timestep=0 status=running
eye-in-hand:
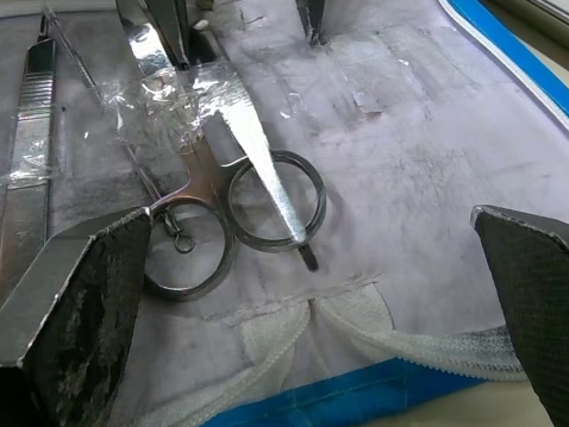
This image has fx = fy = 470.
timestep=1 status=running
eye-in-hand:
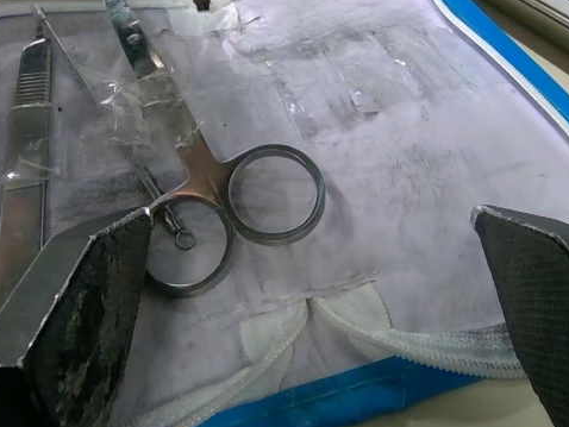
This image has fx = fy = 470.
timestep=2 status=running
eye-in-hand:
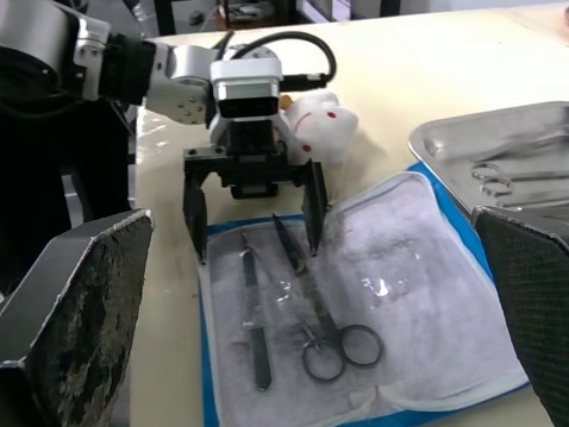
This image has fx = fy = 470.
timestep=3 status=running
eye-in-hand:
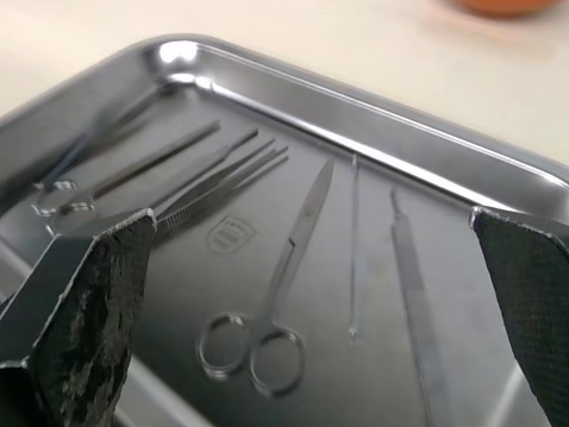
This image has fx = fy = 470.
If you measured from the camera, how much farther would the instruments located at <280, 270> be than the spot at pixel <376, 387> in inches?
About 1.5 in.
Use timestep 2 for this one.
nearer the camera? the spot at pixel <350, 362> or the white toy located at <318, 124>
The spot at pixel <350, 362>.
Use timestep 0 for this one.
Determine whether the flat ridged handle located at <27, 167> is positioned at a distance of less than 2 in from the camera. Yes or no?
No.
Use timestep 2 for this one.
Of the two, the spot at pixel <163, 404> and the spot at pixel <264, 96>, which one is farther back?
The spot at pixel <264, 96>.
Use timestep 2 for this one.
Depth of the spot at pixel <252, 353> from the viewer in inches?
About 10.1 in.
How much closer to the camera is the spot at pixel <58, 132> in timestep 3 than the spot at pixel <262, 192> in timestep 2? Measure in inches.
3.8 in.
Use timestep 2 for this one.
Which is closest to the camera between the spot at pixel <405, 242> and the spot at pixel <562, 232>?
The spot at pixel <562, 232>.
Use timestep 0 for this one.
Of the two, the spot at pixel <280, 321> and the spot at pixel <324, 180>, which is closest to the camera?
The spot at pixel <280, 321>.
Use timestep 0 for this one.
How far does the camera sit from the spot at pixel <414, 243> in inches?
About 4.1 in.
